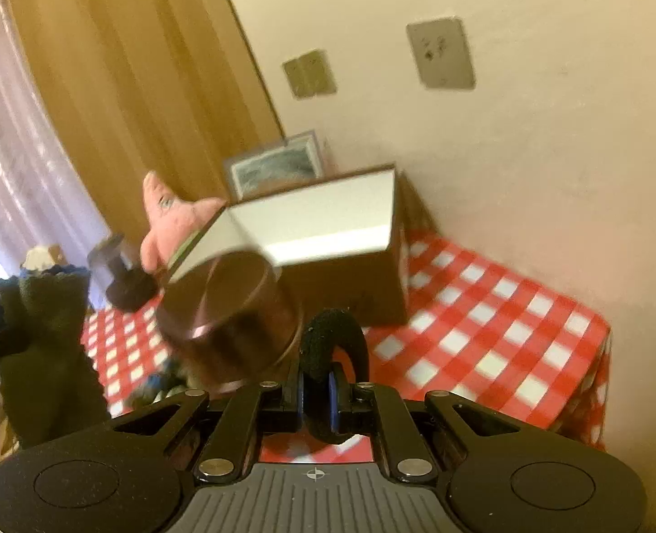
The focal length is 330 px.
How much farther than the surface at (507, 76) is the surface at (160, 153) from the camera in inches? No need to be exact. Estimated 16 inches.
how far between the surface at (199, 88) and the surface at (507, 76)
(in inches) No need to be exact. That's roughly 27 inches.
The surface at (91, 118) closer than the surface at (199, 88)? Yes
